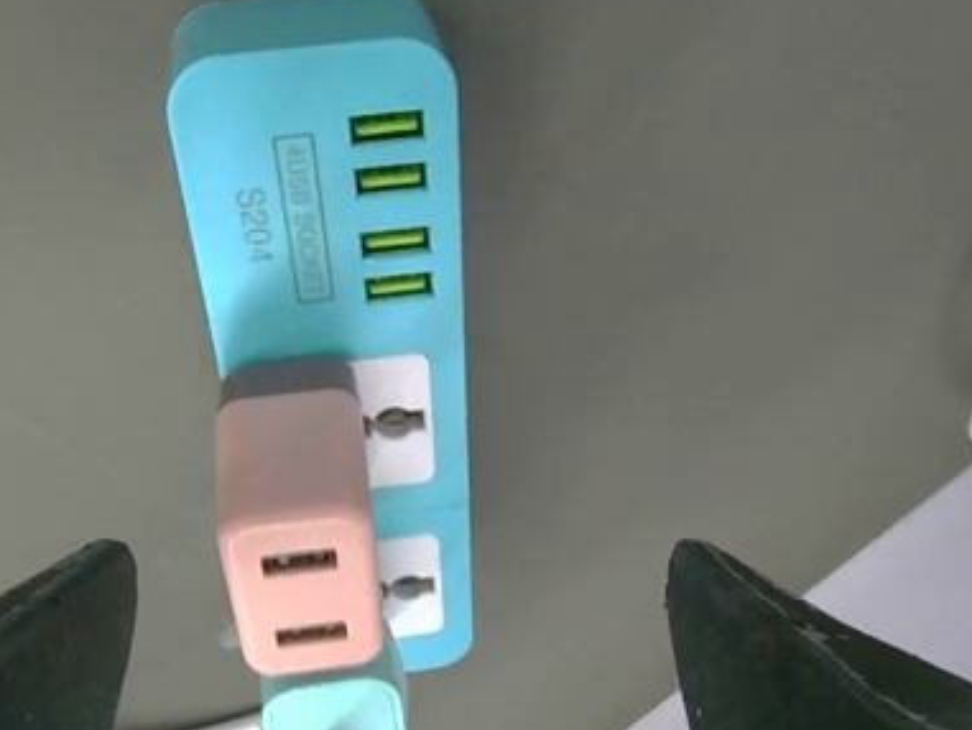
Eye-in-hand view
Hooking the pink plug @ 292,532 and towing it rightward across the picture would take it which way, away from the centre or toward the centre?
[a] away from the centre
[b] toward the centre
[b]
If rows were numbered upward starting from the bottom edge, which of the pink plug @ 292,532 or the teal socket strip @ 325,134 would be in a lower-numbered row?
[a] the teal socket strip
[b] the pink plug
[b]
A hand reaching in from which edge of the photo is less likely to knock the teal socket strip @ 325,134, left or right?
[a] right
[b] left
[a]
Measured horizontally, which side edge of the photo is a longer distance from the teal socket strip @ 325,134: left or right?
[a] right
[b] left
[a]
